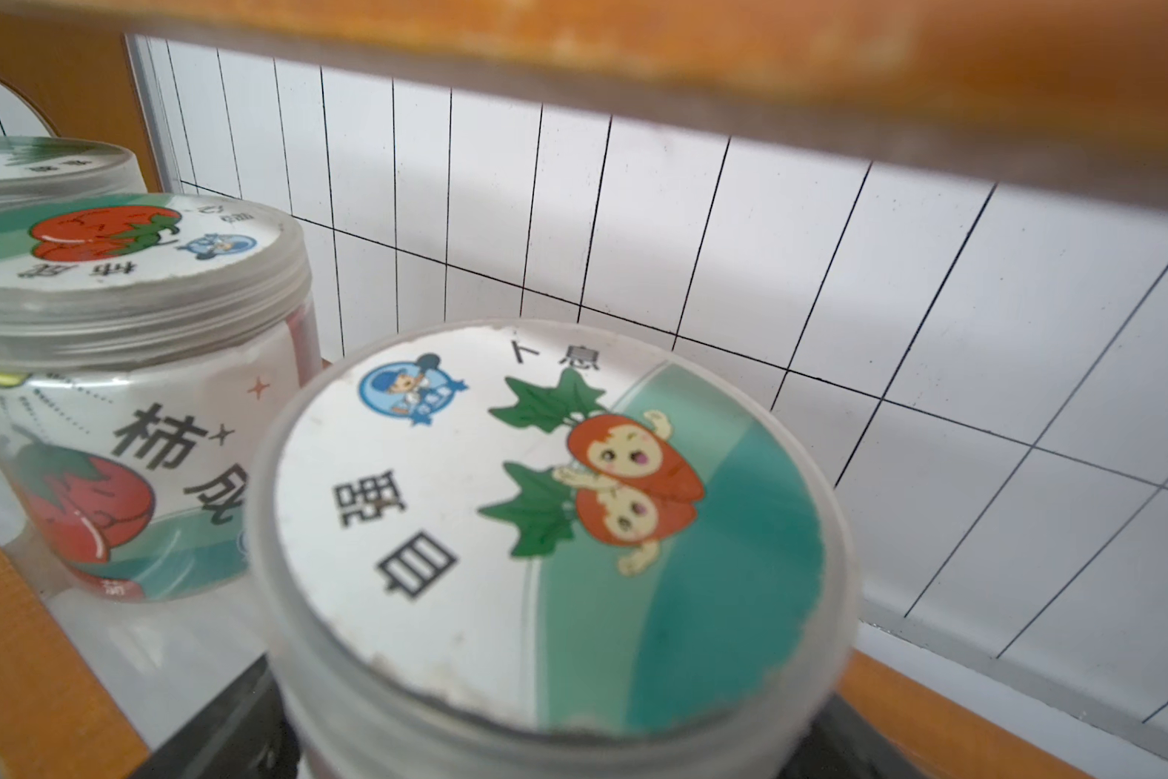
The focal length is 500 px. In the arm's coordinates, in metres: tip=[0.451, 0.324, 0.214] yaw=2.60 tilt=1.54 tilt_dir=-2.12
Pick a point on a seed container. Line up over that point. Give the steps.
Seed container: at (546, 528)
Where the gripper would land: (531, 669)
Offset right in the picture ~ -0.003 m
Offset up in the picture ~ -0.015 m (measured in the arm's xy plane; from this camera angle, the point appears above the landing spot)
Picture right, in the arm's axes = (cos(yaw), sin(yaw)) = (cos(2.60), sin(2.60)) = (-0.857, 0.516)
Picture up, in the arm's axes = (-sin(yaw), cos(yaw)) = (-0.516, -0.857)
Move = offset right * picture right + offset up * picture up = -0.003 * (-0.857, 0.516) + (-0.015) * (-0.516, -0.857) = (0.010, 0.011) m
Target = tip + move = (0.451, 0.324) + (0.010, 0.011) = (0.461, 0.335) m
Length of the move = sqrt(0.010**2 + 0.011**2) = 0.015 m
Lined up before moving (within 0.02 m)? 0.015 < 0.02, so yes
